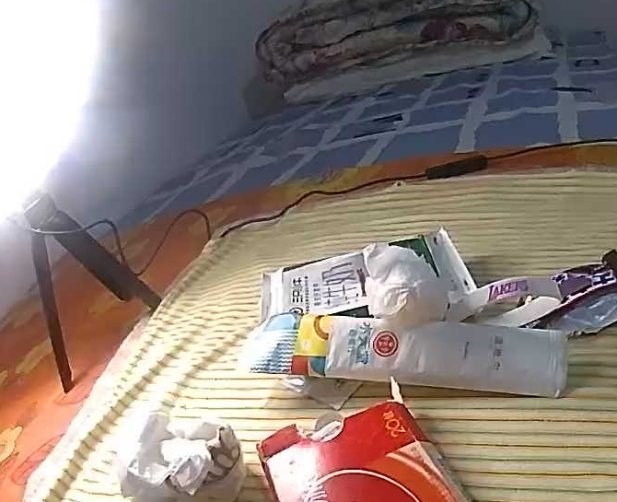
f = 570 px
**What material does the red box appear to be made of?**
Thin cardboard

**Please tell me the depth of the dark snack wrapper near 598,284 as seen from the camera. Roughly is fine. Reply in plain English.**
I'd say 32cm.

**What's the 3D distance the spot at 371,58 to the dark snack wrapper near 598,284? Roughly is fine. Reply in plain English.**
approx 121cm

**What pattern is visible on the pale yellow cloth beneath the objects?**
Parallel dark stripes

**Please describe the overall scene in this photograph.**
Several items, including a white tube, a red box, crumpled white material and assorted packaging, lie on a striped pale yellow cloth. A very bright light shines at the upper left above a dark stand, and a black cable runs behind the items. In the background, blue patterned fabric leads to a folded floral textile near a plain wall.

